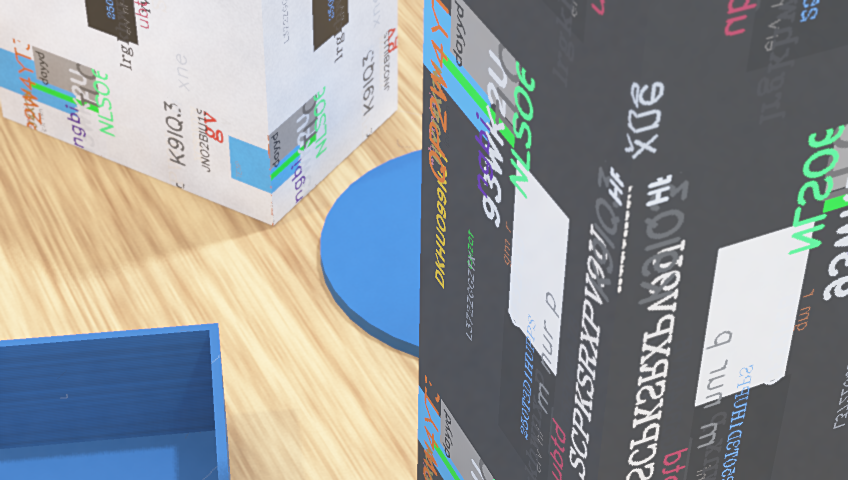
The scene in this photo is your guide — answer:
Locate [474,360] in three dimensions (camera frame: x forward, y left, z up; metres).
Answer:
(0.353, -0.010, -0.024)

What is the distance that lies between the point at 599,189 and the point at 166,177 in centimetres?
24.1

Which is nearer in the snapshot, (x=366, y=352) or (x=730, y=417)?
(x=730, y=417)

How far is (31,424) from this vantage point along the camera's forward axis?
414mm

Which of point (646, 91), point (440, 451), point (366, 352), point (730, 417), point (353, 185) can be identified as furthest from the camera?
point (353, 185)

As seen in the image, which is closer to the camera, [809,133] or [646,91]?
[646,91]

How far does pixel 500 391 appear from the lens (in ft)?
1.130

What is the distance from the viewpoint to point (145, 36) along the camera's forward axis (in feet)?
1.543

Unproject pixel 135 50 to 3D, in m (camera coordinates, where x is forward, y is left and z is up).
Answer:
(0.476, 0.077, 0.051)

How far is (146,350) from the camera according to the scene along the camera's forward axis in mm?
404

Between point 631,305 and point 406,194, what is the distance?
8.25 inches

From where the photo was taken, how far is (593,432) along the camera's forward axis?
0.308 metres

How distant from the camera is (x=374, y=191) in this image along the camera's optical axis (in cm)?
49.3

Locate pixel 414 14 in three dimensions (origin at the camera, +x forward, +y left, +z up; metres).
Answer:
(0.571, 0.003, 0.072)

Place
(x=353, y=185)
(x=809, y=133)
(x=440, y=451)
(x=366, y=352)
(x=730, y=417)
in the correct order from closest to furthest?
(x=809, y=133)
(x=730, y=417)
(x=440, y=451)
(x=366, y=352)
(x=353, y=185)

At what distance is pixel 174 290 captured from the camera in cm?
46.6

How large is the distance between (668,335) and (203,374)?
0.148 metres

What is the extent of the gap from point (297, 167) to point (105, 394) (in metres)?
0.102

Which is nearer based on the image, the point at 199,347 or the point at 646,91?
the point at 646,91

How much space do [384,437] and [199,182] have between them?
0.347ft

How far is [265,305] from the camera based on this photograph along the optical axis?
462mm

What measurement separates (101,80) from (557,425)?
0.217 m

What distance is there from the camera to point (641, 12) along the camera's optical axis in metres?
0.252
